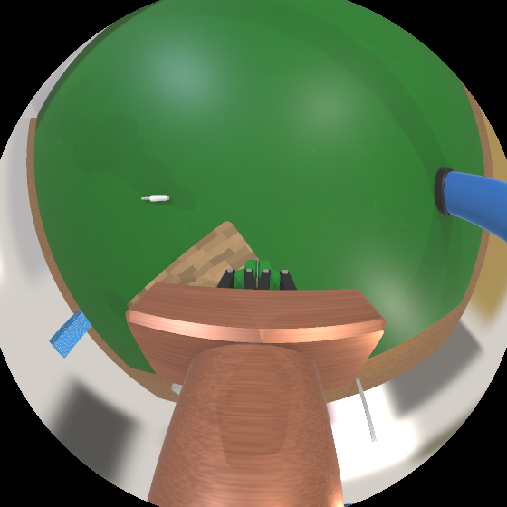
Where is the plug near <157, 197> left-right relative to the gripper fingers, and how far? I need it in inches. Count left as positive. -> 5.2
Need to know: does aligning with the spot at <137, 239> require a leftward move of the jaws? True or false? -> True
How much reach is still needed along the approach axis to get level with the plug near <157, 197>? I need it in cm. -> 4.7
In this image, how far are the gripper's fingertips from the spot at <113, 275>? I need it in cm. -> 30.4
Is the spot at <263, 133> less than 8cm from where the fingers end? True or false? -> False
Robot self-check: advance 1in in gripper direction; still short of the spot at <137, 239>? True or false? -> True
